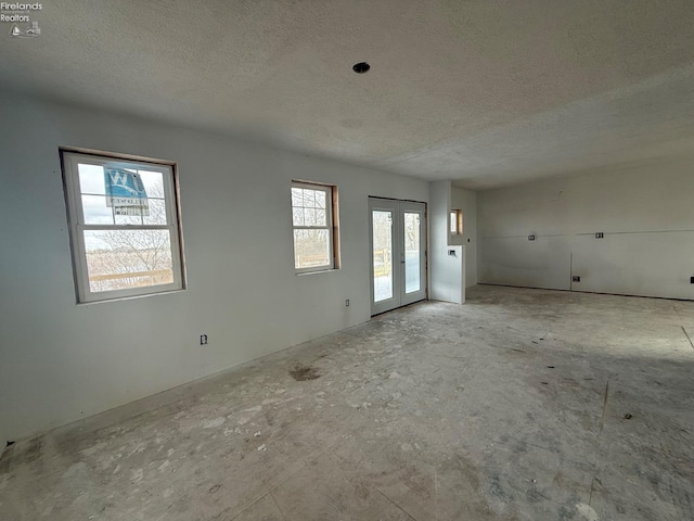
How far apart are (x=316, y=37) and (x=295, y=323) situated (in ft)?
10.3

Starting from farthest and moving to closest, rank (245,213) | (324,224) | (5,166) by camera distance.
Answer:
1. (324,224)
2. (245,213)
3. (5,166)

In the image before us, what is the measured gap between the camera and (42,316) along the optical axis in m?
2.20

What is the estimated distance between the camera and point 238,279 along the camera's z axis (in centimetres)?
324

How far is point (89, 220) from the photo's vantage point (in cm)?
243

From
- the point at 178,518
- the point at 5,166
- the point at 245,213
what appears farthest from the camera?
the point at 245,213

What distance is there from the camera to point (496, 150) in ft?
12.9

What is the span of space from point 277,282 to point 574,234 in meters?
6.94

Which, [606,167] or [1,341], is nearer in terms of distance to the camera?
[1,341]

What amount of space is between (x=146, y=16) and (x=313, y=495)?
271 centimetres

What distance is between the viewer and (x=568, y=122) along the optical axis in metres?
2.97

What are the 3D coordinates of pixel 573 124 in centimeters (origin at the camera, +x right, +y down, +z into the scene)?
(248, -149, 304)

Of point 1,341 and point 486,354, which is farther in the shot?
point 486,354

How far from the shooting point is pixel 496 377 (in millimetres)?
2785

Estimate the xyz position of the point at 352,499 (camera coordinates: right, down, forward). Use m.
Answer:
(0.03, 1.32, 1.53)

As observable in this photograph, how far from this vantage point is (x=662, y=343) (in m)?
3.45

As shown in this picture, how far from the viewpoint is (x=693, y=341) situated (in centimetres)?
346

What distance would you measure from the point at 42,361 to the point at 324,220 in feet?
10.6

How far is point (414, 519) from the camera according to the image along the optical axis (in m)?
1.40

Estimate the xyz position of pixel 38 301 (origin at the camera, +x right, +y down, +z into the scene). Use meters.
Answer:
(-2.43, 0.32, 2.18)

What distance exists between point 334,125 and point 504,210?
637 cm

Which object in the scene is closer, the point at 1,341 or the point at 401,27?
the point at 401,27

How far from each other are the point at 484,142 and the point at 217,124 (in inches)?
124
